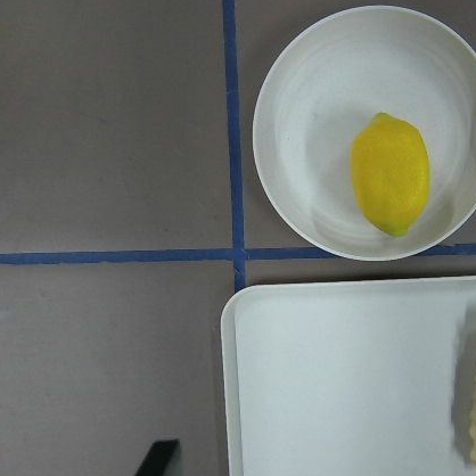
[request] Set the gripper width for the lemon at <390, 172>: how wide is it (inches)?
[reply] roughly 2.3 in
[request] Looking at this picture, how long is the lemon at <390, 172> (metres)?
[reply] That's around 0.091 m.
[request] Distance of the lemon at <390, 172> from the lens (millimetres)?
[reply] Looks like 388 mm.
